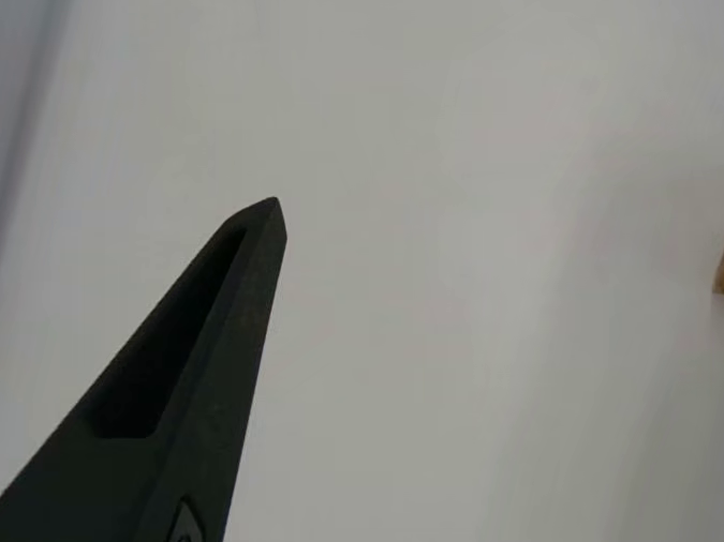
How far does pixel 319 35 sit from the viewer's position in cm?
36.6

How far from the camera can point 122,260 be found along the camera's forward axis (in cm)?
41.1

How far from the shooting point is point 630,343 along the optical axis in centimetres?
30.9

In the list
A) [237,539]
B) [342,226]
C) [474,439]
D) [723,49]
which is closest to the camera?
[723,49]

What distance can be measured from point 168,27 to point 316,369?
20.5 cm

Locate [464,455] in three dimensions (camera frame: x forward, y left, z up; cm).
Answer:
(33.9, -5.1, -9.1)

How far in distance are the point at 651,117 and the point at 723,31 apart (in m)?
0.051

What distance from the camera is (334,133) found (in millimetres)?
364

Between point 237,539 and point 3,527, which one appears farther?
point 237,539

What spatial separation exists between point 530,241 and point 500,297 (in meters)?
0.031

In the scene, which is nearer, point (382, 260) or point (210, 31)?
point (382, 260)

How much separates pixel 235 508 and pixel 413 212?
18.4cm

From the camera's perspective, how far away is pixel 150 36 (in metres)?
0.404

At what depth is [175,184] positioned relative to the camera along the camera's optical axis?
39.8cm

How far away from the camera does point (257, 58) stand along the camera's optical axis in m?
0.379

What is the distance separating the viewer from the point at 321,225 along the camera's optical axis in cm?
36.7

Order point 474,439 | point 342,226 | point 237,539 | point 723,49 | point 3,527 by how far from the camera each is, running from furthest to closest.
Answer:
point 237,539 > point 342,226 > point 474,439 > point 723,49 > point 3,527

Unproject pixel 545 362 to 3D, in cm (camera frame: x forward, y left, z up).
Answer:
(32.4, -8.8, -4.4)

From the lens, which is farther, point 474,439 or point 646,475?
point 474,439

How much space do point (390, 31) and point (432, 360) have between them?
6.62 inches

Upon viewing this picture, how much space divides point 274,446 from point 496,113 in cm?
20.7

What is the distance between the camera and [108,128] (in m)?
0.414

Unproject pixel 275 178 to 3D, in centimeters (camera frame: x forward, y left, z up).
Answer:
(37.6, 4.4, 4.9)
